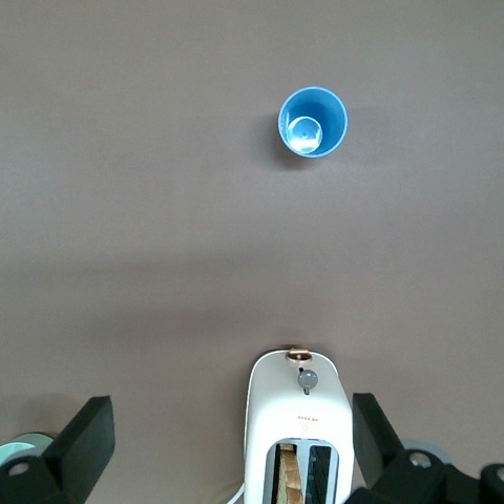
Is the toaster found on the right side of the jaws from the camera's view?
yes
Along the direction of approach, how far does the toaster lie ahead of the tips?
30.1 centimeters
